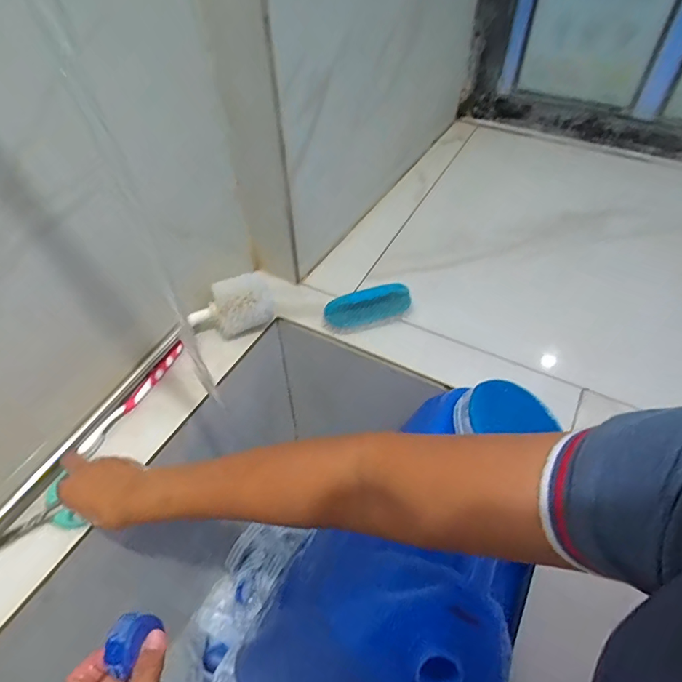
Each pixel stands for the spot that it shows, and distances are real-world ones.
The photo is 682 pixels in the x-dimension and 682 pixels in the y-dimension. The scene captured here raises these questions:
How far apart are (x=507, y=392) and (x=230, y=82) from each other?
44.8cm

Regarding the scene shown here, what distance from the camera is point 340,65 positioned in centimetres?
100.3

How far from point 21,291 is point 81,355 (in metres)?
0.10

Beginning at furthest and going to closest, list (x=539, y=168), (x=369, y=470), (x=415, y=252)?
(x=539, y=168) > (x=415, y=252) > (x=369, y=470)

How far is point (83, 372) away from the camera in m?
0.50

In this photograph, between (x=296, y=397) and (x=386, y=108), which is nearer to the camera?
(x=296, y=397)

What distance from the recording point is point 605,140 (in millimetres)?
999

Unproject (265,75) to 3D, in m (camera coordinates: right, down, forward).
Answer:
(-0.077, -0.269, 0.478)

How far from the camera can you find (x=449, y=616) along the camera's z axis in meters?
0.34

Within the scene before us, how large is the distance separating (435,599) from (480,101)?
97.3cm

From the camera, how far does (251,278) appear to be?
608mm

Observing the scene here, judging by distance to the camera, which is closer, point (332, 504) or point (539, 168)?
point (332, 504)

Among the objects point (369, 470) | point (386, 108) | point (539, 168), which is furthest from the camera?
point (539, 168)

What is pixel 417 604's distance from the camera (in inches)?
13.78

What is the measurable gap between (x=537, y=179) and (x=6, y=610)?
119.1 cm

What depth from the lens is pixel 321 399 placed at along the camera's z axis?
2.679 feet

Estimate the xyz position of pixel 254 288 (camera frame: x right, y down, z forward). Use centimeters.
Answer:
(-11.2, -6.8, 60.3)

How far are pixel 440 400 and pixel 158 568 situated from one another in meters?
0.56

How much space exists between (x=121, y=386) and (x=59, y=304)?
13.1 centimetres

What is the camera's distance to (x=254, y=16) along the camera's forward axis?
0.44 metres

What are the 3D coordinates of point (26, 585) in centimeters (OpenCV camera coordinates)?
(-30.0, 23.4, 44.1)

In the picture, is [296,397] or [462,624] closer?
[462,624]

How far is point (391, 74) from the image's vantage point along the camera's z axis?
34.39 inches
